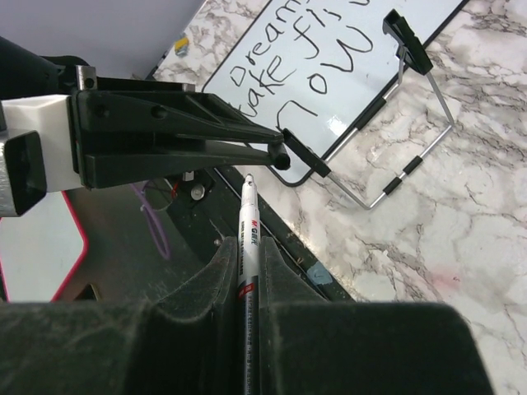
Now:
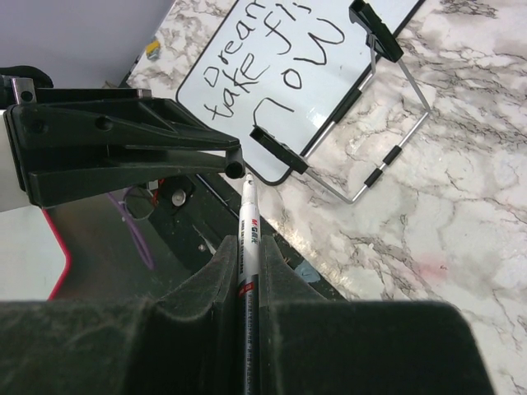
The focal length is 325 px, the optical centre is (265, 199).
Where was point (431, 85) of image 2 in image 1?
[456, 98]
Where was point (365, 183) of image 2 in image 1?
[383, 190]
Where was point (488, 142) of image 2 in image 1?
[510, 159]
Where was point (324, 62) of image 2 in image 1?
[350, 70]
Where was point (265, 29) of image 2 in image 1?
[294, 33]
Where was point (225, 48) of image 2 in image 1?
[253, 49]
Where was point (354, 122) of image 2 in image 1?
[377, 130]
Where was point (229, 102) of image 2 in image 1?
[253, 102]
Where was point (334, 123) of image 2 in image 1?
[357, 129]
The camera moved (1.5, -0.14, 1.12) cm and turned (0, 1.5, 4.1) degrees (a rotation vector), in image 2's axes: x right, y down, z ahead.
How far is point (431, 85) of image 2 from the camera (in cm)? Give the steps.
In image 1: (456, 98)
Lens distortion: small
Without the rotation = (456, 98) rotated by (0, -1.5, -4.1) degrees = (437, 87)
Parallax in x = 437 - 431 = 6 px, too small to triangulate
Estimated depth ~ 40.3 cm
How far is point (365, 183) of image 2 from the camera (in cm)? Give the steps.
In image 1: (383, 190)
Lens distortion: small
Without the rotation = (383, 190) rotated by (0, -1.5, -4.1) degrees = (373, 182)
Parallax in x = 373 - 365 = 8 px, too small to triangulate
Estimated depth ~ 41.8 cm
